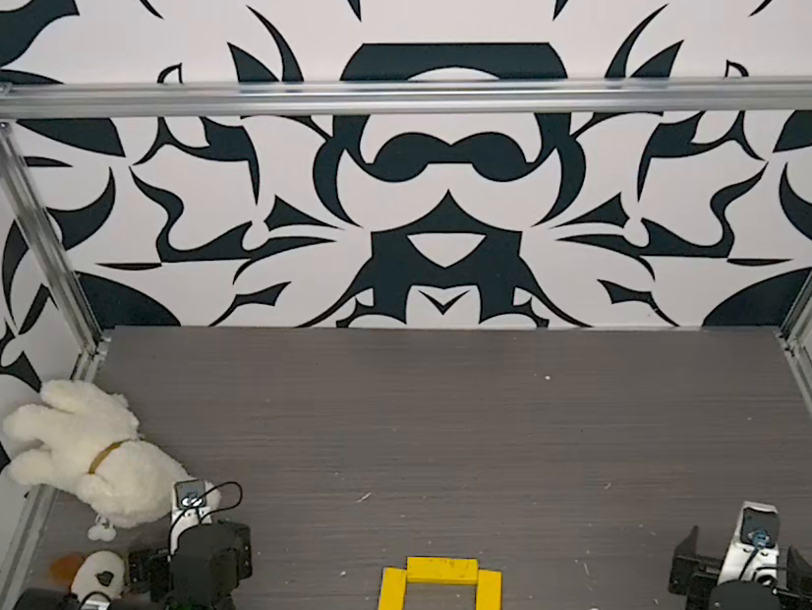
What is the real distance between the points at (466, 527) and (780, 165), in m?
0.674
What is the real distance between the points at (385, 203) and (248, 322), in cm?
32.7
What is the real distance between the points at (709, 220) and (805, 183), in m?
0.134
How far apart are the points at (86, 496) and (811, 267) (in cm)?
112.0
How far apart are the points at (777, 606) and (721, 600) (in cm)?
4.4
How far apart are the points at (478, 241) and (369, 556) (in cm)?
50.6
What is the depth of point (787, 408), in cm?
118.9
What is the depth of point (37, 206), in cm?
106.2
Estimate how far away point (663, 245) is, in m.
1.147
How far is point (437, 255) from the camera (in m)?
1.165
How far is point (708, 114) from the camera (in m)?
0.987
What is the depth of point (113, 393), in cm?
108.1
